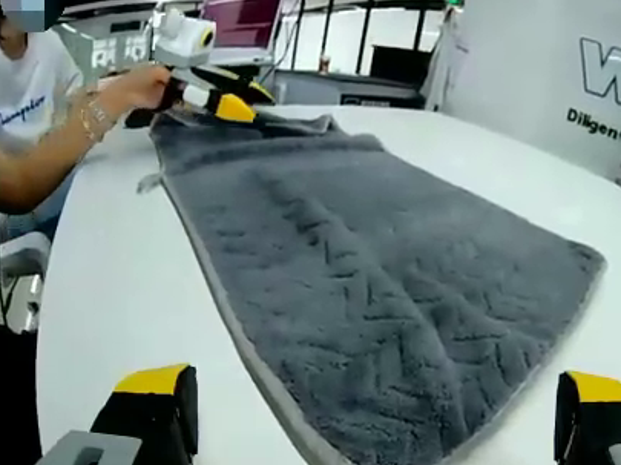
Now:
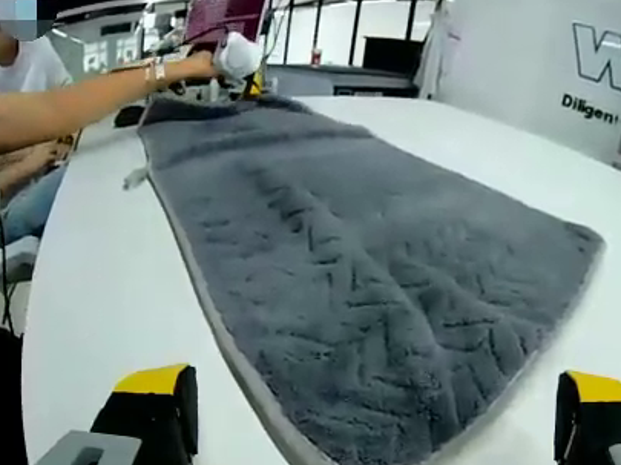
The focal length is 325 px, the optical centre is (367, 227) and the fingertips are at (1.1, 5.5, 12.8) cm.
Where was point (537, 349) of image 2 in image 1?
[539, 363]
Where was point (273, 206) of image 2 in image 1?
[289, 218]
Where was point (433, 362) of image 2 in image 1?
[444, 374]
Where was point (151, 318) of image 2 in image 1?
[171, 325]
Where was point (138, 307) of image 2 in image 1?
[157, 313]
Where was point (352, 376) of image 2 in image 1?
[369, 385]
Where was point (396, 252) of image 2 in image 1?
[408, 268]
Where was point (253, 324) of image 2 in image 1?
[274, 335]
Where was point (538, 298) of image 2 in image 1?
[542, 314]
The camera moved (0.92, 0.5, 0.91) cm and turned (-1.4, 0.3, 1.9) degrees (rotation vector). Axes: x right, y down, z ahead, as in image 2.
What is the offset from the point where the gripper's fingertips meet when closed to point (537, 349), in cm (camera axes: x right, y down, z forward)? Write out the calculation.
Match in image 1: (539, 363)
Lens distortion: too large to triangulate
Estimated depth ≈ 14.7 cm
Right of the camera ≈ 9.0 cm
Down from the camera ≈ 6.5 cm
Offset = (right, down, depth) − fingertips = (9.0, 6.5, 14.7) − (1.1, 5.5, 12.8) = (7.9, 1.0, 1.9) cm
Between the fingers? no
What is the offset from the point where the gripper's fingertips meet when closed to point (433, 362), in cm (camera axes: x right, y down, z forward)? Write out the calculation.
Match in image 1: (444, 374)
Lens distortion: too large to triangulate
Estimated depth ≈ 13.7 cm
Right of the camera ≈ 3.0 cm
Down from the camera ≈ 6.2 cm
Offset = (right, down, depth) − fingertips = (3.0, 6.2, 13.7) − (1.1, 5.5, 12.8) = (1.9, 0.7, 0.9) cm
Between the fingers? maybe
